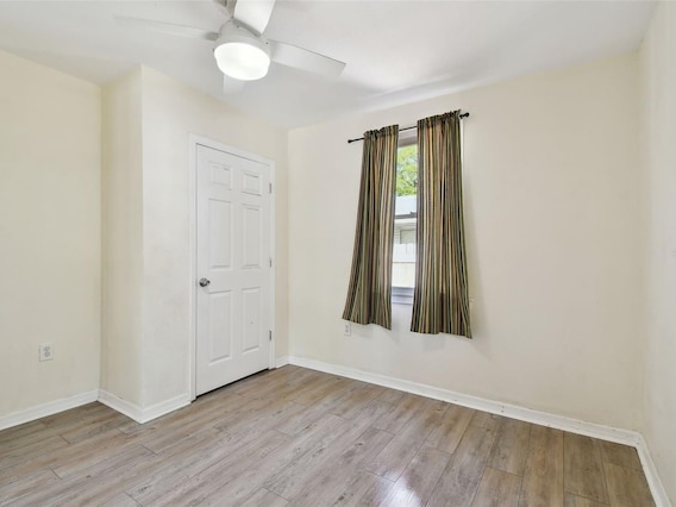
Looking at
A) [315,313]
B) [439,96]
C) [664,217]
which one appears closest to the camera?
[664,217]

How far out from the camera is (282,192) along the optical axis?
3575mm

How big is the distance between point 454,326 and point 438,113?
174 centimetres

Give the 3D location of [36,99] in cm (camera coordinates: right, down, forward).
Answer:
(-212, -108, 234)

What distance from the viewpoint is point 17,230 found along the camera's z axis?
89.2 inches

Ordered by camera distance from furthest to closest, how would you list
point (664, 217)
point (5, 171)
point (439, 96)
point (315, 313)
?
point (315, 313) → point (439, 96) → point (5, 171) → point (664, 217)

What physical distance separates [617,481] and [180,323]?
2885mm

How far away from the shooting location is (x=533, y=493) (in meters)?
1.68

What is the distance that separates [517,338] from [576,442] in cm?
69

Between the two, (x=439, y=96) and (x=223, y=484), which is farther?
(x=439, y=96)

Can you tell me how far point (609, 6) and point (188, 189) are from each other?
2.86m

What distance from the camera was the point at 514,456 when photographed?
1987 mm

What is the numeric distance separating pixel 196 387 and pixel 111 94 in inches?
94.5

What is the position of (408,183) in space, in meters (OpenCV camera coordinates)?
(0.64, -0.63, 3.05)

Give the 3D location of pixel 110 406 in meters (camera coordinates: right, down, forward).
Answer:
(-1.73, 1.16, 2.54)

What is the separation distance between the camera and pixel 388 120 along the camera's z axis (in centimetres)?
307

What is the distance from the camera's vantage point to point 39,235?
2.37 meters

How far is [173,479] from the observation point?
5.77 feet

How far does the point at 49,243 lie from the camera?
2408 mm

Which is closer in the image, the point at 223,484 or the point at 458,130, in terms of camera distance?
the point at 223,484

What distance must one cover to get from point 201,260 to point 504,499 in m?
2.51

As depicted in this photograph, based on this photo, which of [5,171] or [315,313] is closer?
[5,171]

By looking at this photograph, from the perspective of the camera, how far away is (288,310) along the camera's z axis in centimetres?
366
